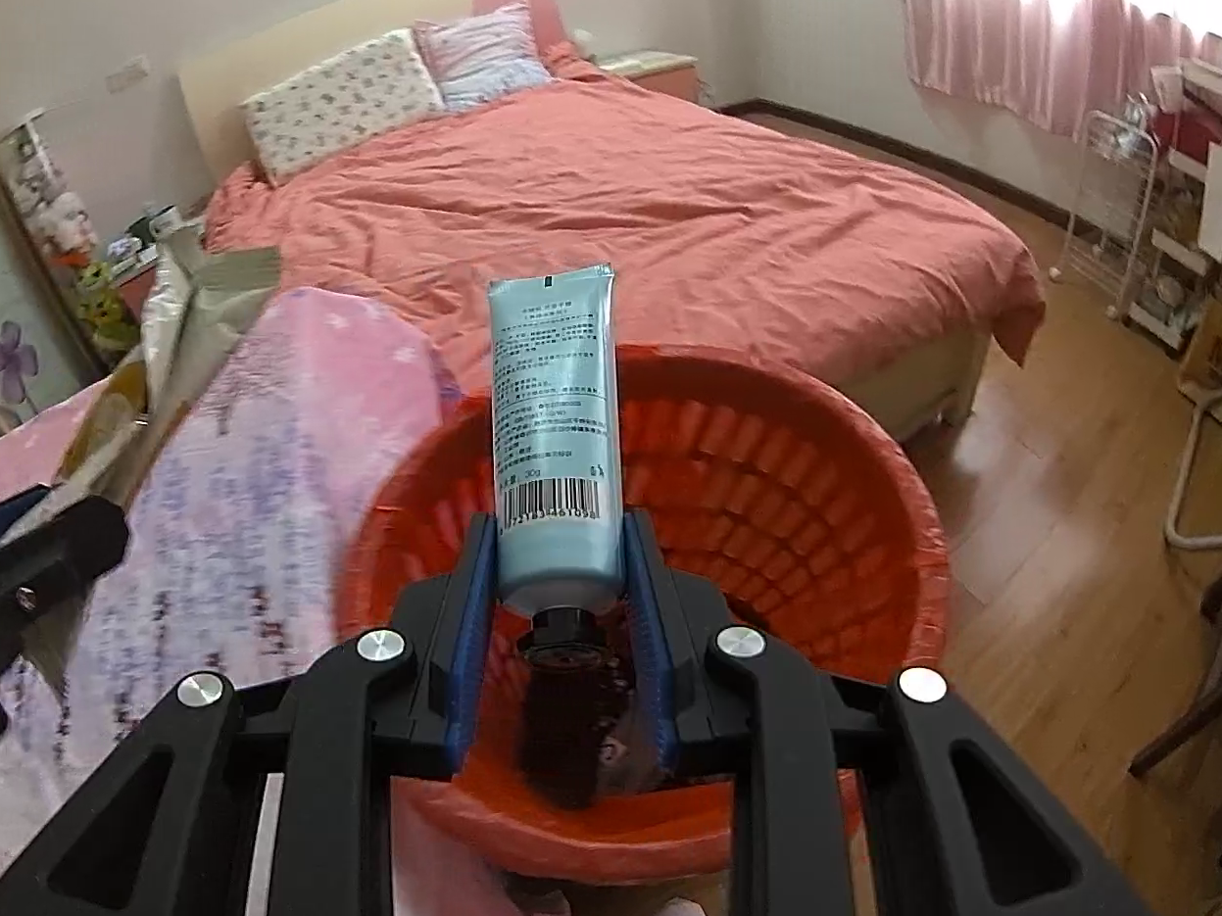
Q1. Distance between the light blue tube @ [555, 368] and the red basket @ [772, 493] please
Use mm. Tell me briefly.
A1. It comes to 252 mm.

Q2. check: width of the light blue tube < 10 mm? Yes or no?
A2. no

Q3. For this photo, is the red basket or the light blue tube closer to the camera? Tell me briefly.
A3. The nearer one is the light blue tube.

